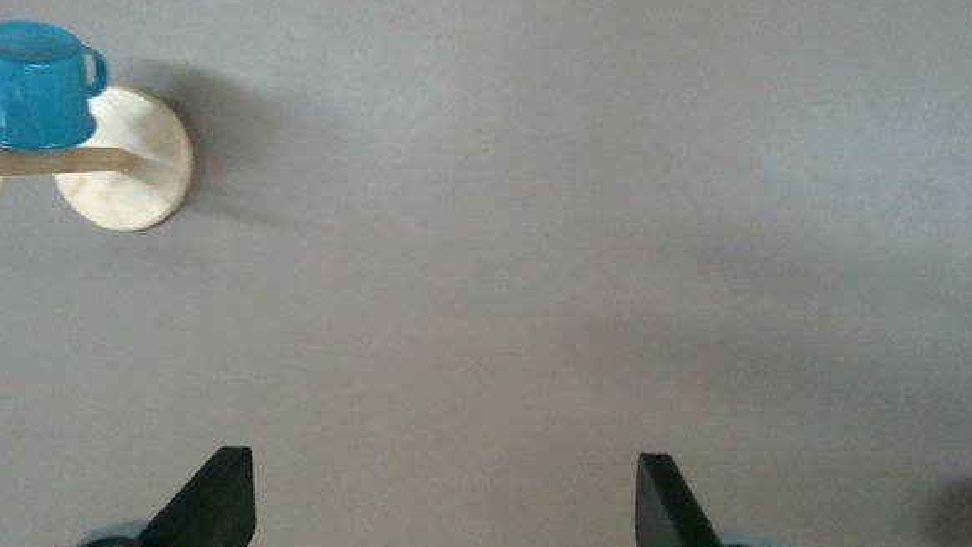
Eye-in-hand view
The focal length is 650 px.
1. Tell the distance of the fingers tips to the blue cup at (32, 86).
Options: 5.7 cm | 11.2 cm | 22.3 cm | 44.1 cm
44.1 cm
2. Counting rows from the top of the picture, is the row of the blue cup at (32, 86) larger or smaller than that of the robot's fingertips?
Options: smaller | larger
smaller
